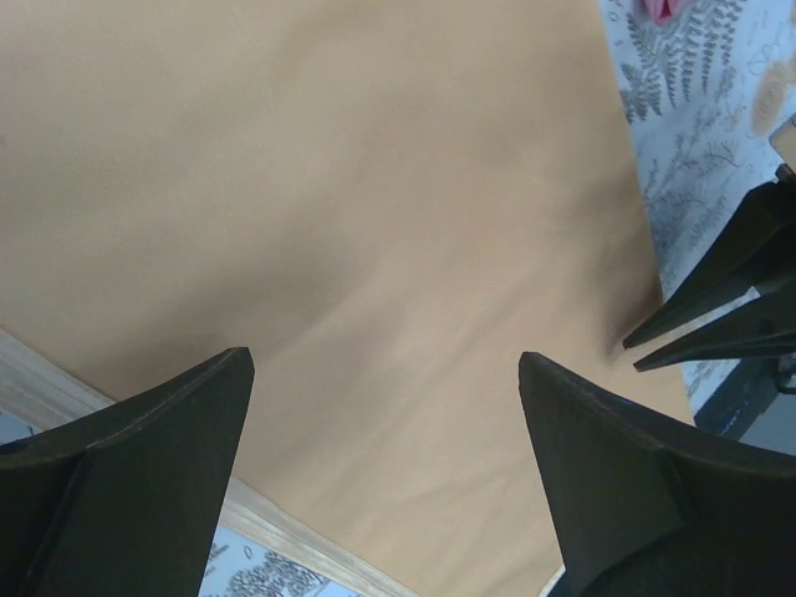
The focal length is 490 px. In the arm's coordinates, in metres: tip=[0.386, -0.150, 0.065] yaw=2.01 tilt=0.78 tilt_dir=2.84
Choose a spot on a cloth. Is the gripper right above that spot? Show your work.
Cloth: pixel (374, 193)
Going straight down, the gripper lands at: (321, 319)
Error right in the image ≈ 0.023 m
Error up in the image ≈ 0.046 m
Image right, in the arm's axes = (cos(yaw), sin(yaw)) = (cos(2.01), sin(2.01)) = (-0.425, 0.905)
Image up, in the arm's axes = (-sin(yaw), cos(yaw)) = (-0.905, -0.425)
Move = error right · image right + error up · image up = 0.023 · (-0.425, 0.905) + 0.046 · (-0.905, -0.425) = (-0.051, 0.001) m
Target = tip + move = (0.386, -0.150) + (-0.051, 0.001) = (0.335, -0.149) m
Length of the move = √((-0.051)² + 0.001²) = 0.051 m
Lined up (within 0.02 m)? 0.051 ≥ 0.02, so no
